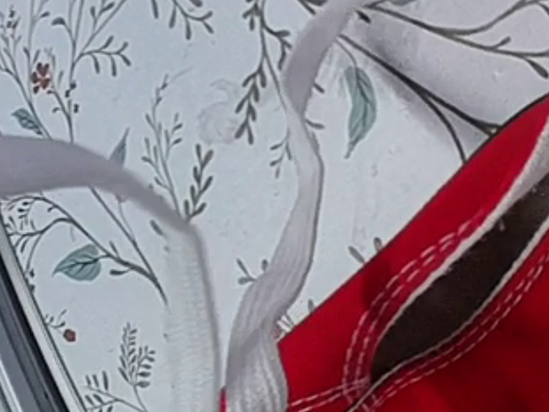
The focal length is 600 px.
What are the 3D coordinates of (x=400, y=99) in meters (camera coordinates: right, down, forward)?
(0.036, -0.030, 0.167)

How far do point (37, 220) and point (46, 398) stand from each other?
90 mm

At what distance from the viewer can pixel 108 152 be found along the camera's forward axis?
9.26 inches

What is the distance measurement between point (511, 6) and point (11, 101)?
0.784 feet

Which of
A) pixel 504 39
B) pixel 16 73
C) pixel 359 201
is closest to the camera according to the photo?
pixel 504 39

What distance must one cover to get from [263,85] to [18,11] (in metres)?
0.17

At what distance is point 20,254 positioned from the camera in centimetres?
26.9

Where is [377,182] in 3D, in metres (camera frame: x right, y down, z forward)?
(0.029, -0.007, 0.170)

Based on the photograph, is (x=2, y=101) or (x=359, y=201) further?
(x=2, y=101)

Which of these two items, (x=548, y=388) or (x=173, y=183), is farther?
(x=173, y=183)

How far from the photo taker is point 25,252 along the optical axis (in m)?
0.27

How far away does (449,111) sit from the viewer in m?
0.16

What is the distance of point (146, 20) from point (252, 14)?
0.05 m

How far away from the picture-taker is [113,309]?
23.0 centimetres

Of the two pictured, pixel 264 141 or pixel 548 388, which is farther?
pixel 264 141

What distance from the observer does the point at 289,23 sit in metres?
0.19

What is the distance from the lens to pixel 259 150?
19.4 cm

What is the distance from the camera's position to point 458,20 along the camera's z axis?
0.16 metres

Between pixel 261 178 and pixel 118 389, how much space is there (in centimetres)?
10.6

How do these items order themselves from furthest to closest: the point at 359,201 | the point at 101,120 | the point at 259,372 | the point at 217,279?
the point at 101,120 → the point at 217,279 → the point at 359,201 → the point at 259,372

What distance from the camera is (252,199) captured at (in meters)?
0.19

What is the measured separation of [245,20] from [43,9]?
0.13 meters

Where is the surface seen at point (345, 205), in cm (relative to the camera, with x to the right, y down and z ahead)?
(2.1, 0.0, 17.6)
